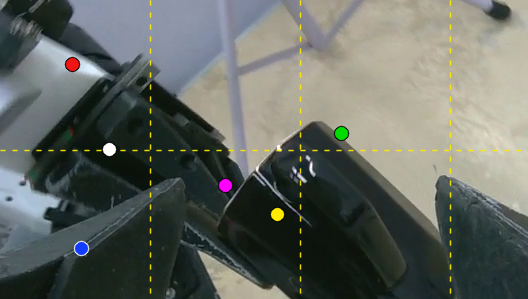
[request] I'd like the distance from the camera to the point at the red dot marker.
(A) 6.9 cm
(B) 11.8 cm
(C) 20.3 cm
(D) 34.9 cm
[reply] C
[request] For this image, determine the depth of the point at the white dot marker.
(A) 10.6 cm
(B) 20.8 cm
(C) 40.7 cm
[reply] B
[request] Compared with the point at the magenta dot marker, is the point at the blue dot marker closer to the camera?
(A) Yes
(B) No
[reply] A
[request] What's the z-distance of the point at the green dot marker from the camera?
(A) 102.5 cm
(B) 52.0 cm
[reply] B
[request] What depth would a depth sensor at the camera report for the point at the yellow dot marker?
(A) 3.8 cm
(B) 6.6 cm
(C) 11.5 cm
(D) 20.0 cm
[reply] D
